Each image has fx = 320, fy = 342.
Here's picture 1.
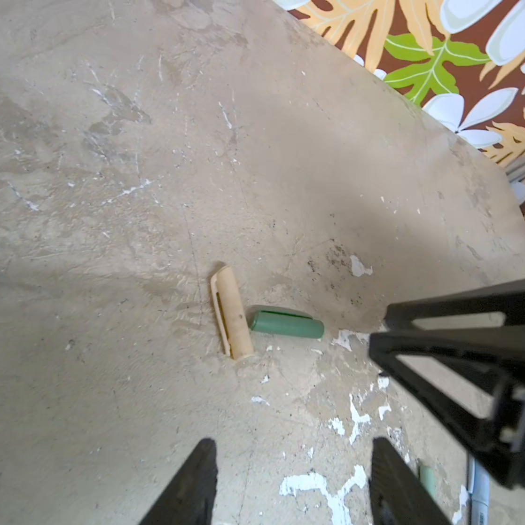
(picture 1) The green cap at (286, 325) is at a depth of 22.1 cm.
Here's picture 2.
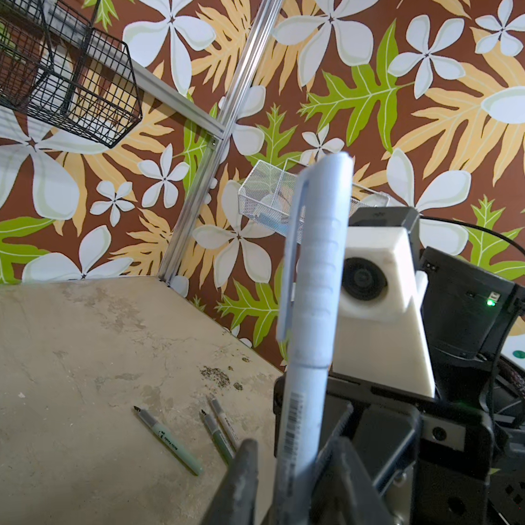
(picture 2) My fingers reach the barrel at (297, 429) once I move 0.2 cm to the right, 1.2 cm up and 0.1 cm forward.
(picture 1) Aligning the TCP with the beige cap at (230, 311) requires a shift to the left.
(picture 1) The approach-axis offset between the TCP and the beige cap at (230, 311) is 10.9 cm.
